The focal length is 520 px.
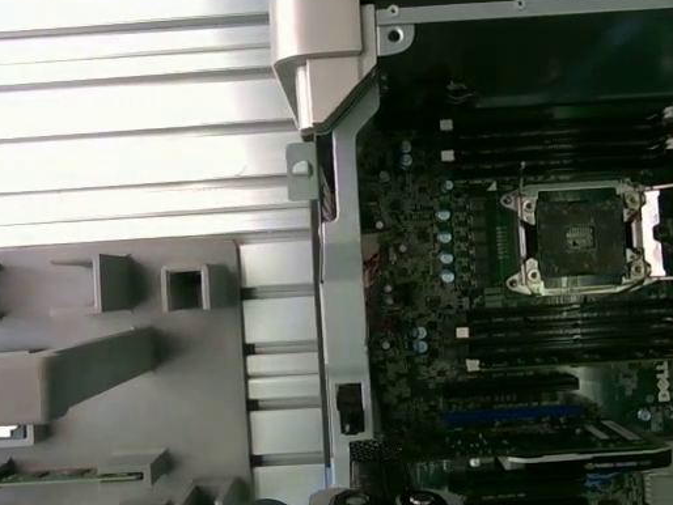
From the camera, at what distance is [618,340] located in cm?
33.9

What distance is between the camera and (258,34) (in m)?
0.380

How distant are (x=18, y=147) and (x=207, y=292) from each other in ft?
0.626

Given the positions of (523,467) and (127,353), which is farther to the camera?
(127,353)

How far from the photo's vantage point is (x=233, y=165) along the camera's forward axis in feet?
1.236

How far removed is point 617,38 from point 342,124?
140 mm

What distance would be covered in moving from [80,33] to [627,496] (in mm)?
505

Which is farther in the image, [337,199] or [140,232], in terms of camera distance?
[140,232]

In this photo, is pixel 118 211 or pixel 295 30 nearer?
pixel 295 30

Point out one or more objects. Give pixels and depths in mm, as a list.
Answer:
- tray (181,373): 367 mm

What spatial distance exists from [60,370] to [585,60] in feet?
1.006

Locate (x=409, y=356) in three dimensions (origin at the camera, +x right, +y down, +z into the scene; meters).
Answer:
(0.049, 0.070, 0.347)

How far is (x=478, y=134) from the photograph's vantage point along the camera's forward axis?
347 millimetres

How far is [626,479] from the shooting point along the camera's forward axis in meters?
0.338

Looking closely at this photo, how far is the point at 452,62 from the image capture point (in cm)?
26.4

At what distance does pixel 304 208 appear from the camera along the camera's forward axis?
0.374 m

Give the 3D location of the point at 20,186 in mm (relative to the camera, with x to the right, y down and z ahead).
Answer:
(-231, -48, 382)

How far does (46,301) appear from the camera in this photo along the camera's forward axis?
372mm
